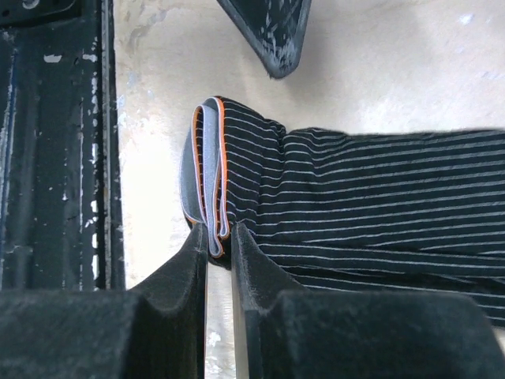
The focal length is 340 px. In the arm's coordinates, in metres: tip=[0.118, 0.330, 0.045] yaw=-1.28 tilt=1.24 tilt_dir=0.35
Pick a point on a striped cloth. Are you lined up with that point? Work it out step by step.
Striped cloth: pixel (409, 212)
Spot straight below the gripper: (234, 246)
Error right in the picture ≈ 0.088 m
Error up in the picture ≈ 0.012 m
Picture right, in the arm's axes = (cos(yaw), sin(yaw)) = (cos(-1.28), sin(-1.28)) = (0.287, -0.958)
Picture up, in the arm's axes = (-sin(yaw), cos(yaw)) = (0.958, 0.287)
Move = error right * picture right + error up * picture up = 0.088 * (0.287, -0.958) + 0.012 * (0.958, 0.287) = (0.037, -0.081) m
Goal = tip + move = (0.118, 0.330) + (0.037, -0.081) = (0.155, 0.249) m
Distance to move = sqrt(0.037^2 + (-0.081)^2) = 0.089 m
Lined up (within 0.02 m)? 0.089 >= 0.02, so no
